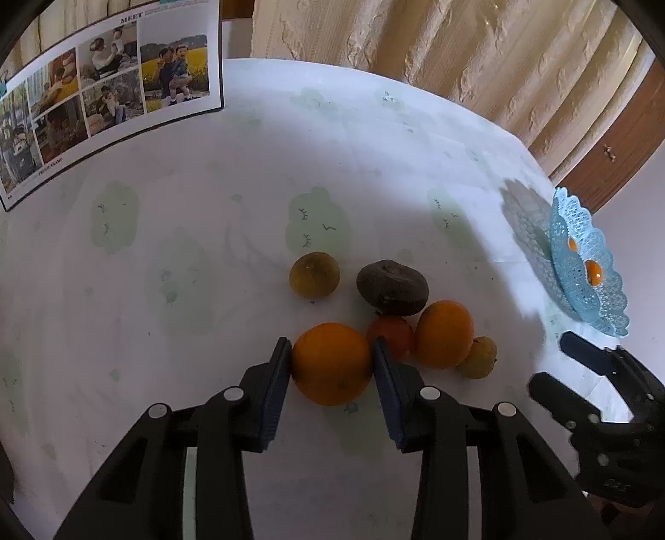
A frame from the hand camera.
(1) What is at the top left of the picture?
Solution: It is a sheet with several photos of people on it.
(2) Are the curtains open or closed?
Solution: Closed
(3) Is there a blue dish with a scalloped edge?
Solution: Yes, on the right.
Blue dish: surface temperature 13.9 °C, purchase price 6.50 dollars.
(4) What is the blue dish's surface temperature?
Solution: 13.9 °C
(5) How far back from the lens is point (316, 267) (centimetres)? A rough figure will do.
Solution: 14 cm
